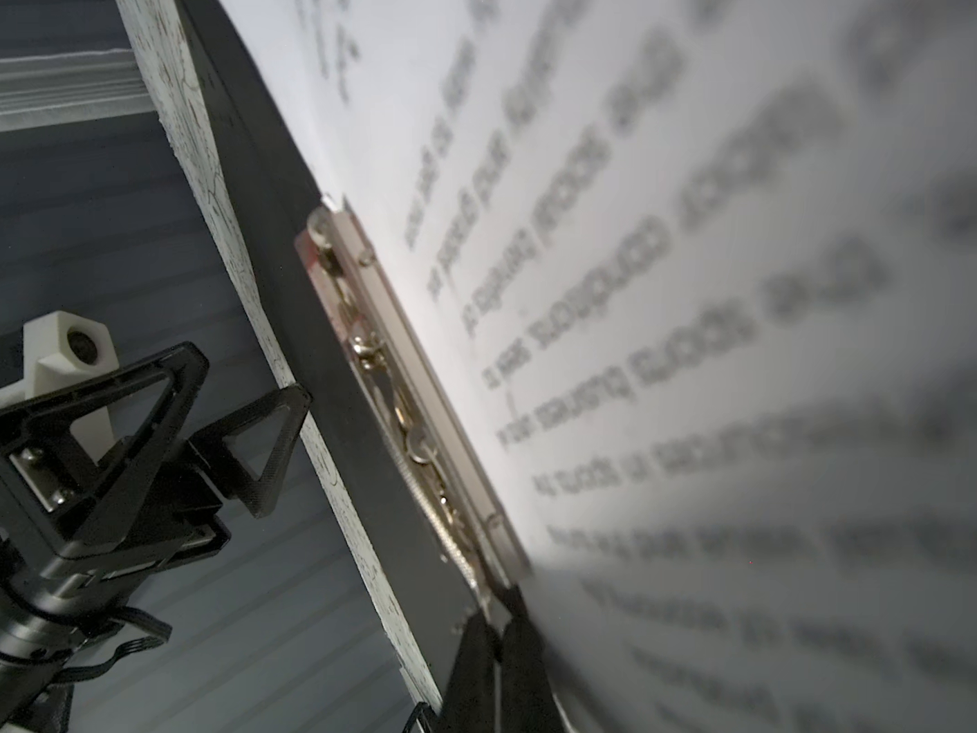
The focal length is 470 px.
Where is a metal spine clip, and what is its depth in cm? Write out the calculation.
Pixel: (440, 471)
Edges: (312, 213), (502, 591)
Size in pixels = √((502 − 312)² + (591 − 213)²) = 423 px
True size ≈ 7.5 cm
Depth = focal length × true size ÷ size in pixels = 470 × 7.5 ÷ 423 = 8.3 cm
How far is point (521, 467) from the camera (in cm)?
6.6
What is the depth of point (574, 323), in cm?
4.4
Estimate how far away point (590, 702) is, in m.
0.080
